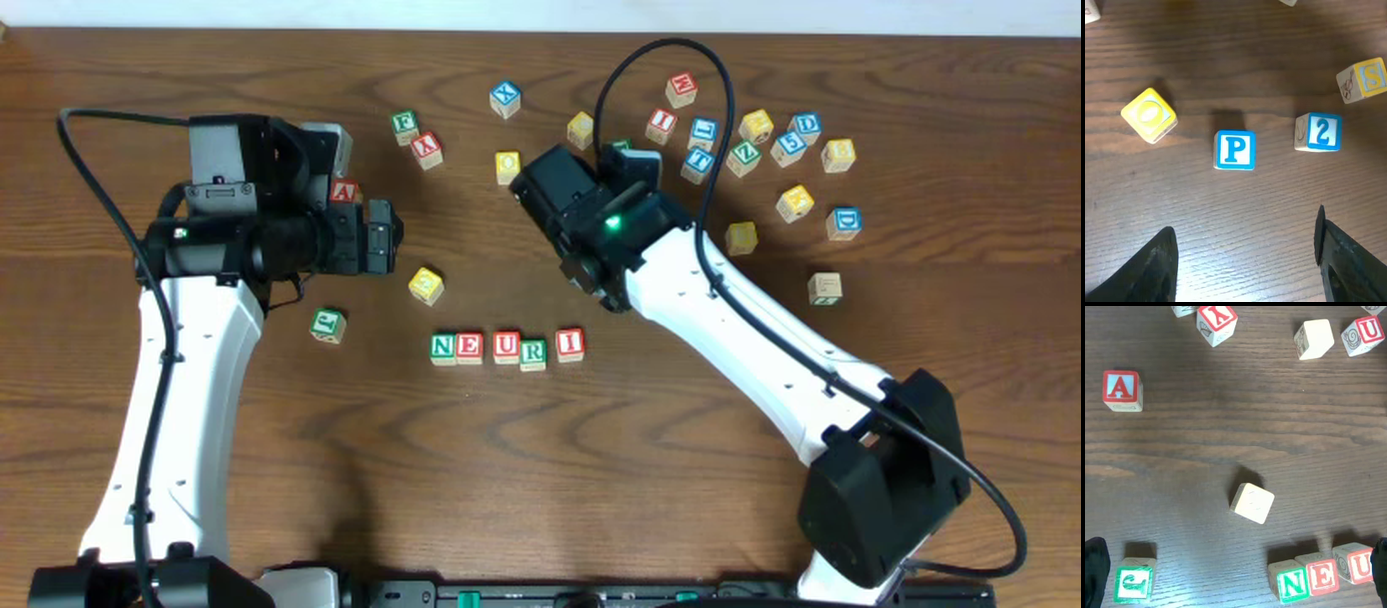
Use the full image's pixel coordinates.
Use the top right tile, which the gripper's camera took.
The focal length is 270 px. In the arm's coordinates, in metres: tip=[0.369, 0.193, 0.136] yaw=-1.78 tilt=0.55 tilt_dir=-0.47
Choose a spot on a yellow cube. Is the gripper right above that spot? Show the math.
Yellow cube: pixel (1148, 113)
Going straight down, the gripper lands at: (1215, 207)
Error right in the picture ≈ -0.052 m
Error up in the picture ≈ 0.071 m
Picture right, in the arm's axes = (cos(yaw), sin(yaw)) = (cos(-1.78), sin(-1.78)) = (-0.208, -0.978)
Picture up, in the arm's axes = (-sin(yaw), cos(yaw)) = (0.978, -0.208)
Move = error right × picture right + error up × picture up = -0.052 × (-0.208, -0.978) + 0.071 × (0.978, -0.208) = (0.080, 0.036) m
New position = tip + move = (0.369, 0.193) + (0.080, 0.036) = (0.449, 0.229) m
Length of the move = √(0.080² + 0.036²) = 0.088 m
Lined up (within 0.02 m)? 0.088 ≥ 0.02, so no
